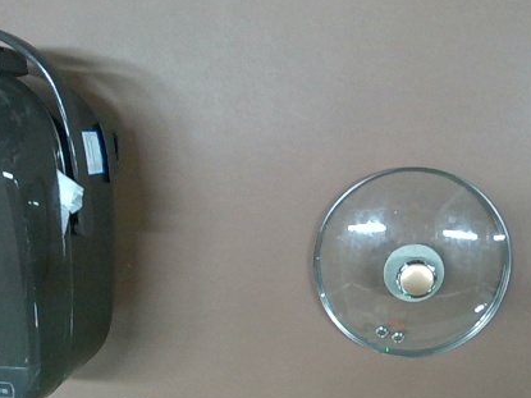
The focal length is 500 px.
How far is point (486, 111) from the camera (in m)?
0.569
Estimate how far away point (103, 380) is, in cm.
66.8
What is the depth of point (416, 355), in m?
0.630
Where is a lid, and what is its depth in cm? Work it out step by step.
Location: (412, 252)
Endpoints: (314, 261), (511, 261)
Span in pixels = 511 - 314 = 197 px
True span: about 24.0 cm
Depth = focal length * true span / span in pixels = 500 * 24.0 / 197 = 60.9 cm
